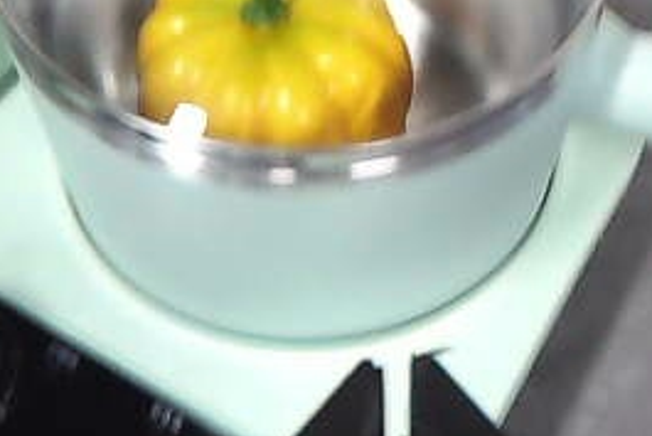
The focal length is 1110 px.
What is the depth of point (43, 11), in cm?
28.8
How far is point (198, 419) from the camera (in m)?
0.29
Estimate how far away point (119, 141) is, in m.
0.24
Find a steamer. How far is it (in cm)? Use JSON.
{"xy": [301, 210], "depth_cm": 25.1}
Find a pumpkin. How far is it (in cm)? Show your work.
Location: (276, 48)
Edges: (139, 40), (402, 40)
Span in pixels = 402 − 139 = 263 px
Actual span ≈ 7.4 cm
Distance from the camera = focal length × actual span / span in pixels = 1110 × 7.4 / 263 = 31.2 cm
